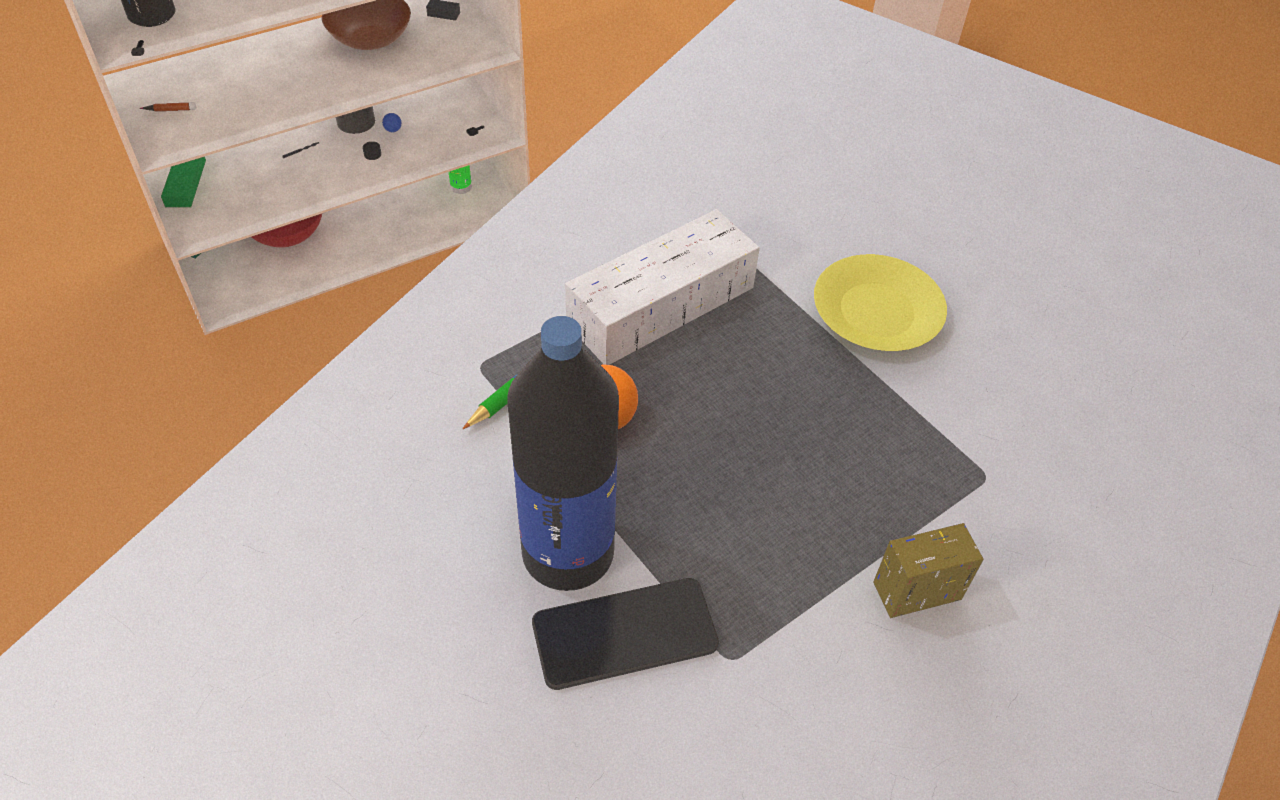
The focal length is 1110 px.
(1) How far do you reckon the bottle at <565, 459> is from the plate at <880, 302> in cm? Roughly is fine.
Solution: 55 centimeters
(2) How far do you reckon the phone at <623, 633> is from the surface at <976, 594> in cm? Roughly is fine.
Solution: 34 centimeters
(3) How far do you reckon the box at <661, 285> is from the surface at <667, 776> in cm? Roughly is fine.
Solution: 51 centimeters
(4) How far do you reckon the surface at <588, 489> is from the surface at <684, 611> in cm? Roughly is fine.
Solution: 18 centimeters
